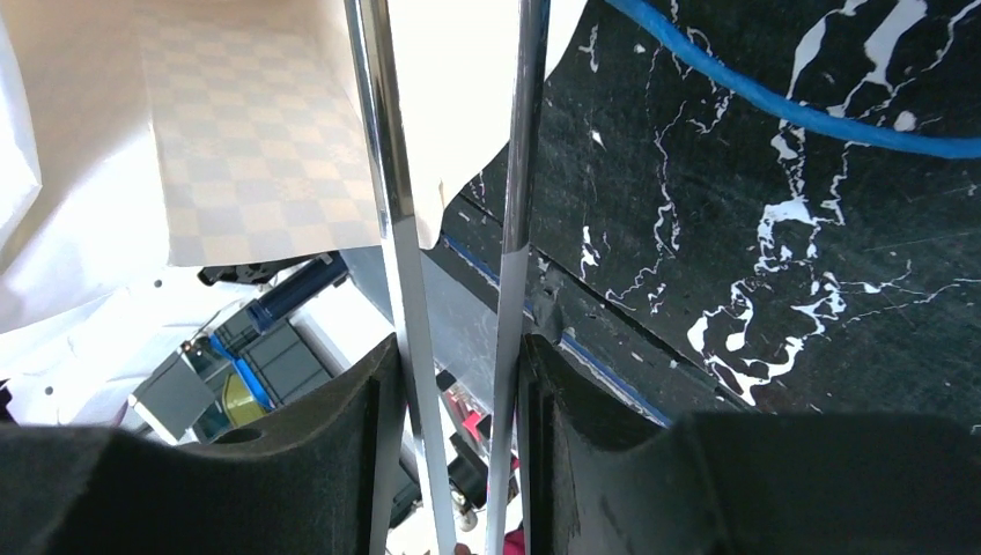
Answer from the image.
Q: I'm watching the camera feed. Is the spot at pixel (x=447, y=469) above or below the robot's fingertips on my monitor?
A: Below
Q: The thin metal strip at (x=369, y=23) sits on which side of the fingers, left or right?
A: Left
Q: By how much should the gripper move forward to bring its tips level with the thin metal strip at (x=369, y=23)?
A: 1.1 centimetres
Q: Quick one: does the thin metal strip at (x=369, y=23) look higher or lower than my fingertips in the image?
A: Higher
